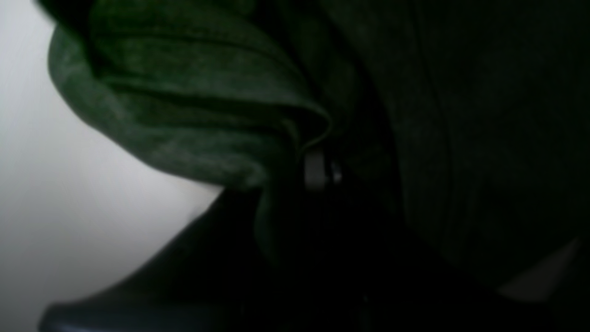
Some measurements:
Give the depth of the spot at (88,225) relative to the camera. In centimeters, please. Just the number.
11.1
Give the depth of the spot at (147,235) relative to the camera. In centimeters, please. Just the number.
11.3
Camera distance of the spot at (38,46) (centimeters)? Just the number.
9.6
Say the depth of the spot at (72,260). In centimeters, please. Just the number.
11.4
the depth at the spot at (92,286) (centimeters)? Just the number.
11.8
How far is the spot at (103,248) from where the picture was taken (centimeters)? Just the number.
11.3
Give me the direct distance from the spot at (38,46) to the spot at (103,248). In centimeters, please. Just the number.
8.7
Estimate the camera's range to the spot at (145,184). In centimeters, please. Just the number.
10.8
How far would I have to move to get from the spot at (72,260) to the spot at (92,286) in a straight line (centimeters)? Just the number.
1.6
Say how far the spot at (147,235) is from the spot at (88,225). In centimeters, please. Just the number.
2.6
